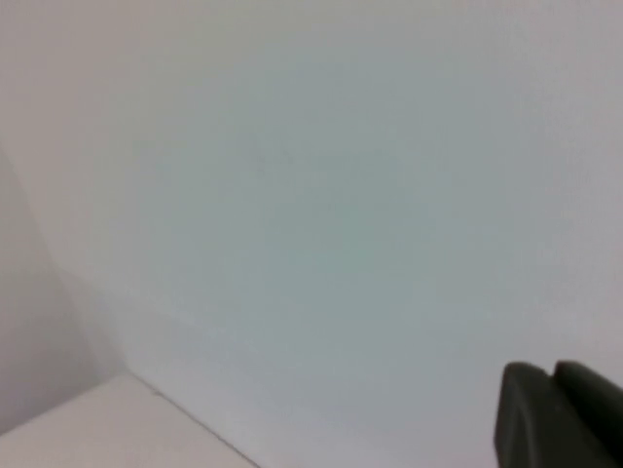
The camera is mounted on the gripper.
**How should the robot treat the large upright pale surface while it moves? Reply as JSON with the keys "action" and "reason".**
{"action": "keep clear of it and move slowly nearby", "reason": "bumping into it could mark the surface or jar the gripper"}

**closest to cam between the spot at pixel (524, 67) and the spot at pixel (99, 443)?**
the spot at pixel (524, 67)

**Need depth of the bare wall near (526, 292) from the camera.**
31.8 centimetres

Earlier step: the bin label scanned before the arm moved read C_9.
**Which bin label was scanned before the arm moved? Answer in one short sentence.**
The scanned bin label was C_9.

**Quick one: depth of the spot at pixel (389, 444)?**
47.1 centimetres

**Camera distance of the spot at pixel (584, 260)?**
28.6 centimetres

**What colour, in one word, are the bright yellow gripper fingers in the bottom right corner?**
Black

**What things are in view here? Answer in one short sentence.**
There are pale, plain wall-like surfaces, a light flat surface at the lower left, and dark gripper fingers at the lower right.

